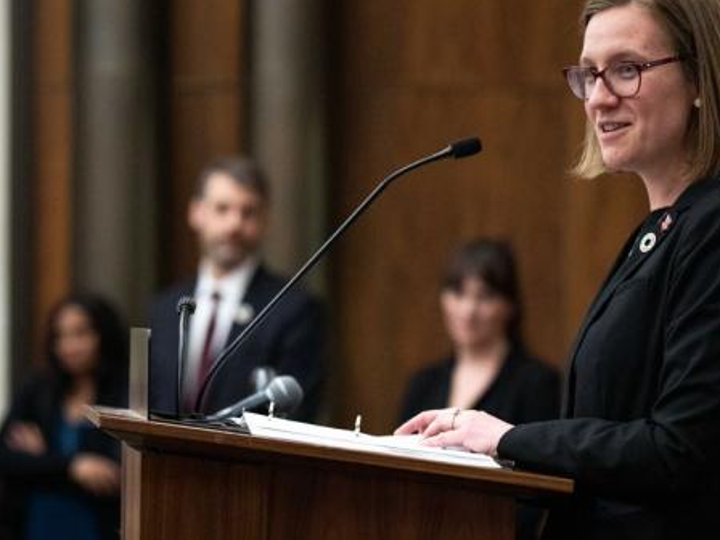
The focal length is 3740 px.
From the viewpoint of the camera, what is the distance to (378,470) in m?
4.67

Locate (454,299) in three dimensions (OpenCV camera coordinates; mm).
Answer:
(273, 86, 10836)

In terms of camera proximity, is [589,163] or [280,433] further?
[589,163]

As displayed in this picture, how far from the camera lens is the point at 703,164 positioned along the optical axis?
17.1 feet

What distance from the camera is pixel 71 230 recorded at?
13788mm

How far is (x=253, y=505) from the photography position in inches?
187

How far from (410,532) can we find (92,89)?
9.16m

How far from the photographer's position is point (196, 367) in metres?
10.7

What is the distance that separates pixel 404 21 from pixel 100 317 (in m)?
2.63

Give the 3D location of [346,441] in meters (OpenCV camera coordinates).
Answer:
(-0.02, 0.22, 4.79)

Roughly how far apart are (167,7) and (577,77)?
8.91 meters

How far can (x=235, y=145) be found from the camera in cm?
1398

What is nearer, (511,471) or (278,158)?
(511,471)

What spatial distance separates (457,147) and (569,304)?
8.80 metres

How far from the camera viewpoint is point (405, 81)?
14390 millimetres

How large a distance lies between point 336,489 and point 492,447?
0.30 meters

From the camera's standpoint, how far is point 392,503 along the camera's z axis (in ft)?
15.7

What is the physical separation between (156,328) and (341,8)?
12.8 feet

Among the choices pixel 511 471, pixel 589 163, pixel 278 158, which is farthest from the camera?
pixel 278 158

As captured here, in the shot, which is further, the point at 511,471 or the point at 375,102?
the point at 375,102

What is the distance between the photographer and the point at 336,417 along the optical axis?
45.7ft

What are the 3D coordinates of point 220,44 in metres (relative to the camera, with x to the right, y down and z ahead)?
(-0.53, -0.86, 14.15)

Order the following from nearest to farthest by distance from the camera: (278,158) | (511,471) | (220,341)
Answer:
(511,471)
(220,341)
(278,158)
